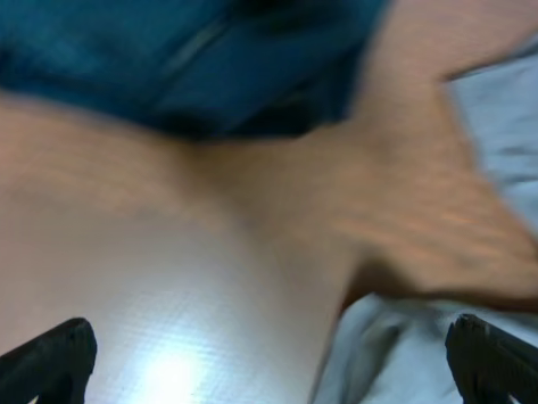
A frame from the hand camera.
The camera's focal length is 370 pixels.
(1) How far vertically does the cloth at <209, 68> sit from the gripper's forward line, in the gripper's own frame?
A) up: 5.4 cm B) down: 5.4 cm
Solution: A
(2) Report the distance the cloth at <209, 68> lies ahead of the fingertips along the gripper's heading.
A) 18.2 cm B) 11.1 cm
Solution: B
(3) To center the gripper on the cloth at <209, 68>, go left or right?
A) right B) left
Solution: B
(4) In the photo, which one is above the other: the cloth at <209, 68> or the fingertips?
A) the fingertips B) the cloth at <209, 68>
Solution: B
